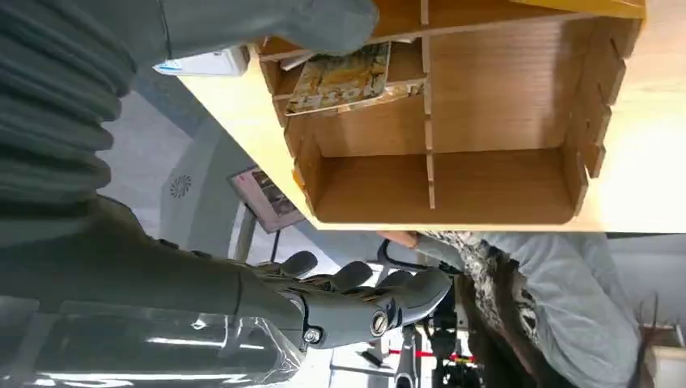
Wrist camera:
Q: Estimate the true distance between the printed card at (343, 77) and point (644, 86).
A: about 0.288 m
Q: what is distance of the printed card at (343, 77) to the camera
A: about 0.195 m
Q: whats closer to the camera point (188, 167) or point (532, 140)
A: point (532, 140)
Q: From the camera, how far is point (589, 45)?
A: about 0.211 m
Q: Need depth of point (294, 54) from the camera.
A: about 0.208 m
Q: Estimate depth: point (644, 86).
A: about 0.305 m
